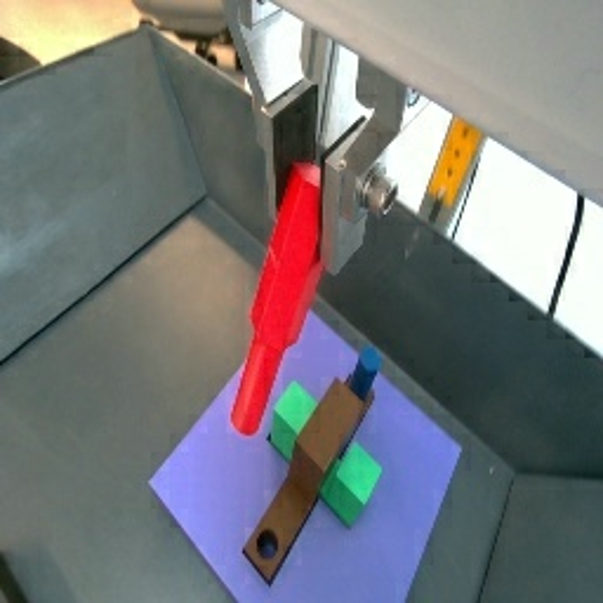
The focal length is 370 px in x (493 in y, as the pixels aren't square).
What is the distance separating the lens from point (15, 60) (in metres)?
0.838

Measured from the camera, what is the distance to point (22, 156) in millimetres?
454

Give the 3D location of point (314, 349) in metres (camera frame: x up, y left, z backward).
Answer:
(-0.043, -0.023, -0.436)

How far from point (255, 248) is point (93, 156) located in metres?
0.245

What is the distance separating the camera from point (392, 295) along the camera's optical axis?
1.560 ft

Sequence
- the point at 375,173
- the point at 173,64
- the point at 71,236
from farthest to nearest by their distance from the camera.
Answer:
1. the point at 173,64
2. the point at 71,236
3. the point at 375,173

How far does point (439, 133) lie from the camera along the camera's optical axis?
1.472ft

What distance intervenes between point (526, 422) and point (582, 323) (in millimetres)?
102

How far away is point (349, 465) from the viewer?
31.9 cm

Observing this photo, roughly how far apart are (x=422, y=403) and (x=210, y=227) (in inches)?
14.56

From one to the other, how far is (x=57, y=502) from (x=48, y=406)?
8.9 centimetres

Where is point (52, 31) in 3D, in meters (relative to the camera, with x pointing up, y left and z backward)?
(1.163, 1.390, -2.094)

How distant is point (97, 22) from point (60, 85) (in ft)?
7.219

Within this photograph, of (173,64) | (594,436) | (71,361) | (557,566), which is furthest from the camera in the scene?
(173,64)

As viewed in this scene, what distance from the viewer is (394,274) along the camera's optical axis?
46.4 centimetres

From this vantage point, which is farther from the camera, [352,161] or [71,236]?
[71,236]

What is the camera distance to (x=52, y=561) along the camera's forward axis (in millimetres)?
351

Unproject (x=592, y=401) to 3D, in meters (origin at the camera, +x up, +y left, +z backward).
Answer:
(-0.077, -0.305, -0.373)

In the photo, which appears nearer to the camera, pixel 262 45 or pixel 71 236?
pixel 262 45

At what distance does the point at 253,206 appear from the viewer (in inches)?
22.15

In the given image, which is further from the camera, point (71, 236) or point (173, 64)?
point (173, 64)

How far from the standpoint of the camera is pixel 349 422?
310mm

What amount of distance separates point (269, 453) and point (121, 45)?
486mm
